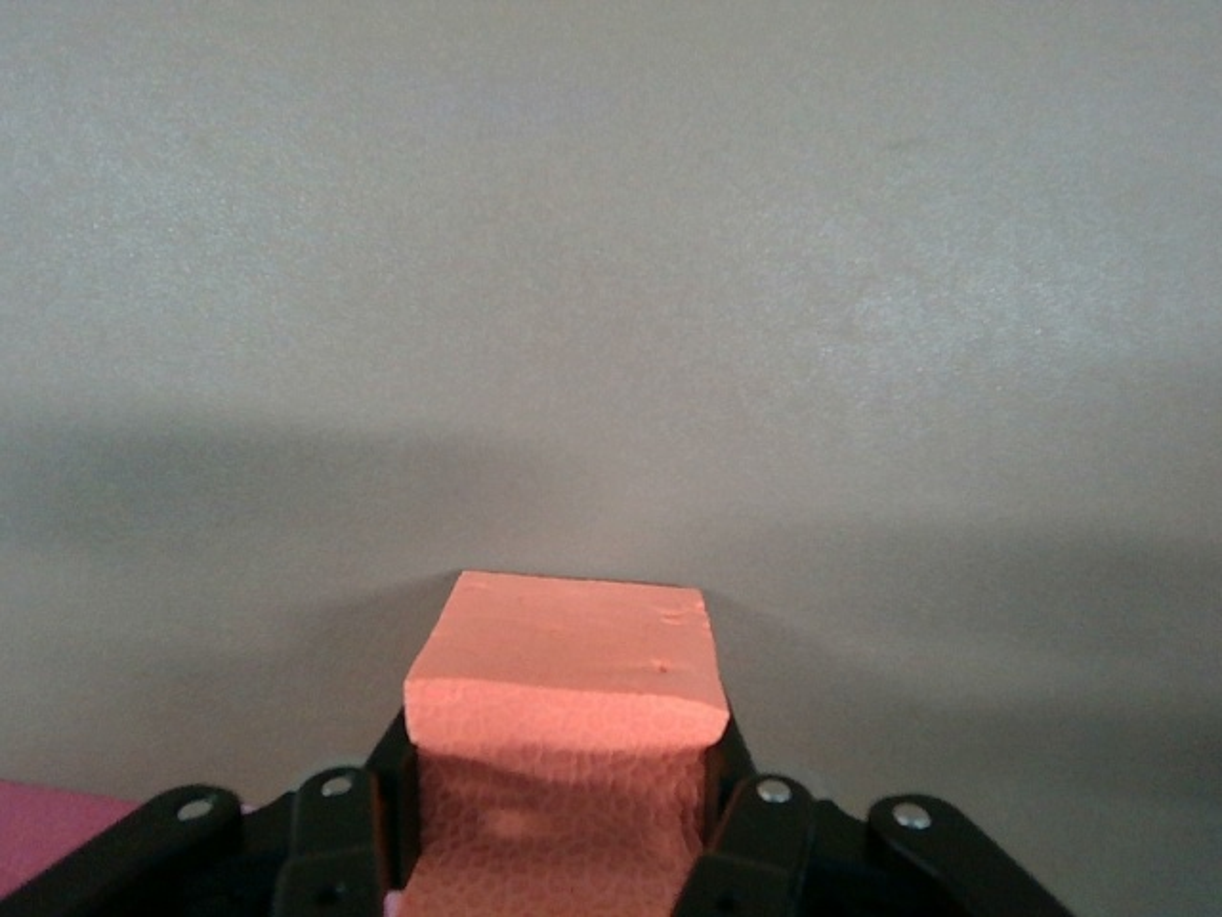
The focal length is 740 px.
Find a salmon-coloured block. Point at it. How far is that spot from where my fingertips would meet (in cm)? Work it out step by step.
Where the fingertips would meet: at (570, 746), depth ≈ 16.4 cm
Salmon-coloured block: at (566, 698), depth ≈ 12.7 cm
Forward = object depth - fingertip depth = 12.7 - 16.4 = -3.7 cm
Right of the fingertips ≈ 0.2 cm
Down from the fingertips ≈ -2.2 cm
Total distance = √(forward² + right² + down²) = √((-3.7)² + 0.2² + (-2.2)²) = 4.3 cm
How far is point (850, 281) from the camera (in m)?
0.181
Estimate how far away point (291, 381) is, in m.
0.181
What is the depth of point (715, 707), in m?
0.129
